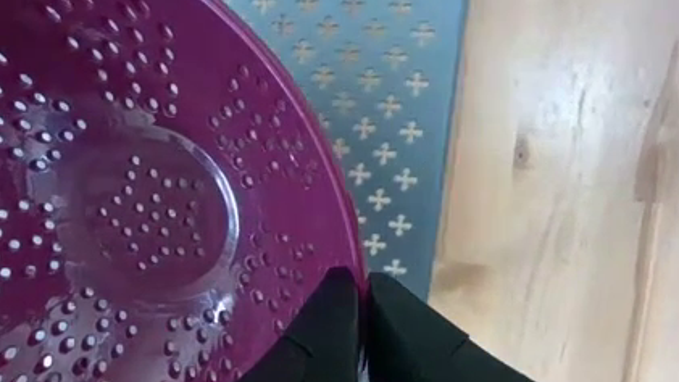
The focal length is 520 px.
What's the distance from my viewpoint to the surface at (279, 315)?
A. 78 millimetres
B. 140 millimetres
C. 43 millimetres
B

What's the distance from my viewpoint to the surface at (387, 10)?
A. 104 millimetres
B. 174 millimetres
B

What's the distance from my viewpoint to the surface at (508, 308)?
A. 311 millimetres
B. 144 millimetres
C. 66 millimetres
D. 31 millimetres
A

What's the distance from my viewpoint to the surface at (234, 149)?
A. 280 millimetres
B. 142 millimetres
B

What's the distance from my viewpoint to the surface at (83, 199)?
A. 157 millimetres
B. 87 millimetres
A

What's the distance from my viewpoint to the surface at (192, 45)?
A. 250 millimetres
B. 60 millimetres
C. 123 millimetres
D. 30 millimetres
C

